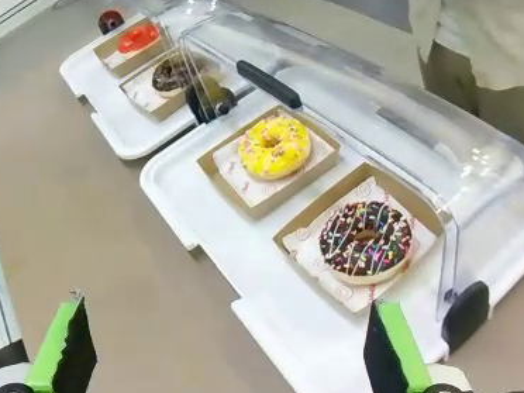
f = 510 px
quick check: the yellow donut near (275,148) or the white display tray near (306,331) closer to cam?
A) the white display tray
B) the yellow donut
A
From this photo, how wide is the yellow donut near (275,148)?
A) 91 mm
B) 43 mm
A
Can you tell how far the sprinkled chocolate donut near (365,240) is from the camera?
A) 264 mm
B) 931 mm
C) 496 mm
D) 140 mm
C
